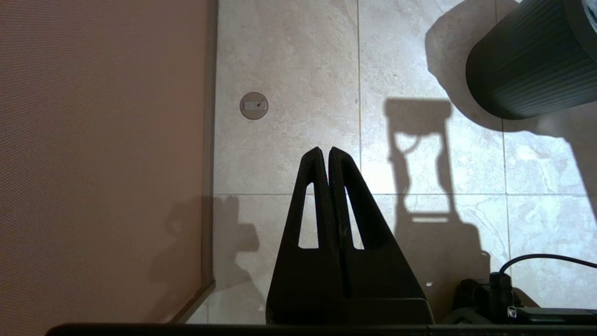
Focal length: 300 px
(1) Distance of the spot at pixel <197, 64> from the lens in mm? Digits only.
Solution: 530
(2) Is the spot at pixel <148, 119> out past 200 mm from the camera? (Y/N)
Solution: Y
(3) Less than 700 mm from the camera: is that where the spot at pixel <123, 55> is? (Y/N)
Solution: Y
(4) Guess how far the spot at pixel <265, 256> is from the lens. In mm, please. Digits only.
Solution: 615
